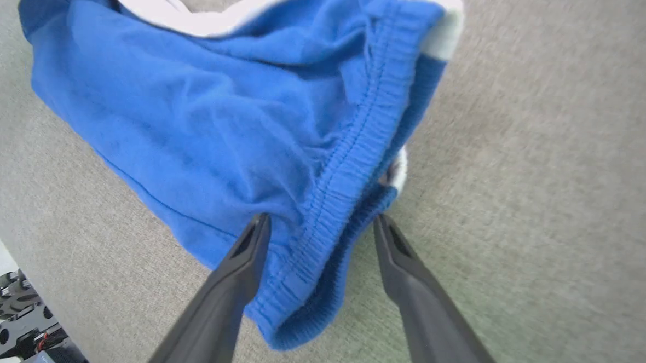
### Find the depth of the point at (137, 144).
150 mm

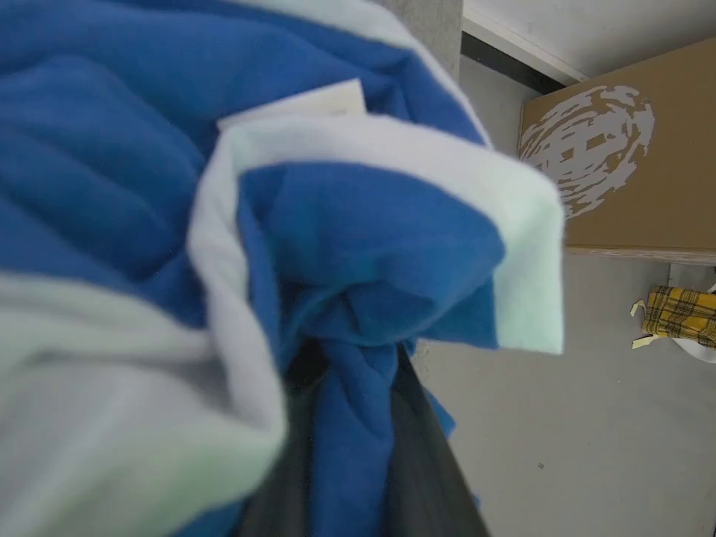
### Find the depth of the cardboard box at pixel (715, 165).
391 mm

